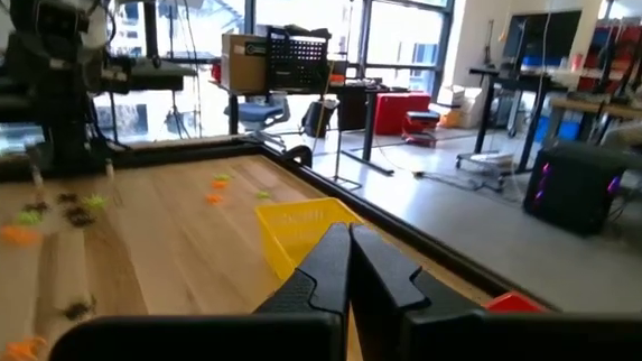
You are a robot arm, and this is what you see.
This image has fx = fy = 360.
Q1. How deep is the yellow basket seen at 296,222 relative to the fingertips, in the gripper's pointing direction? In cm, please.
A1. 31.3 centimeters.

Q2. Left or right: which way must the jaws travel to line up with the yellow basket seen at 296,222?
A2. Left.

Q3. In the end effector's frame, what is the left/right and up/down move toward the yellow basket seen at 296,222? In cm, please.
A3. 3.8 centimeters to the left, 15.9 centimeters down.

